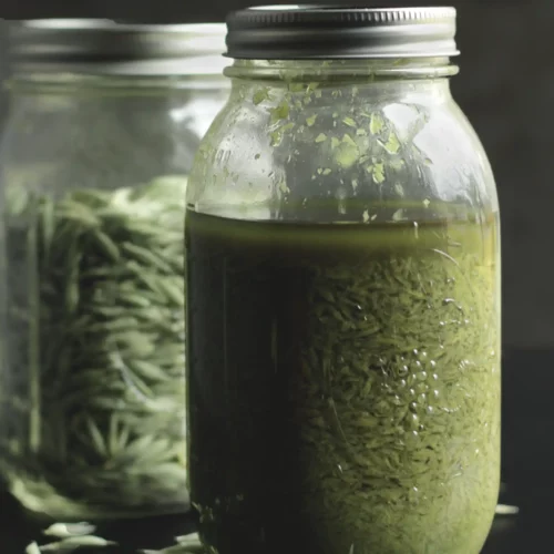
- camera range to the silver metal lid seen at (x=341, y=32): 55.7 cm
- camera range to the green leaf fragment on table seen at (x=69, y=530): 65.4 cm
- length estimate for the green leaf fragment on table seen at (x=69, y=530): 1.9 cm
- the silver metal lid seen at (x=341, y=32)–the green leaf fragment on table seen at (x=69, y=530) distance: 21.6 cm
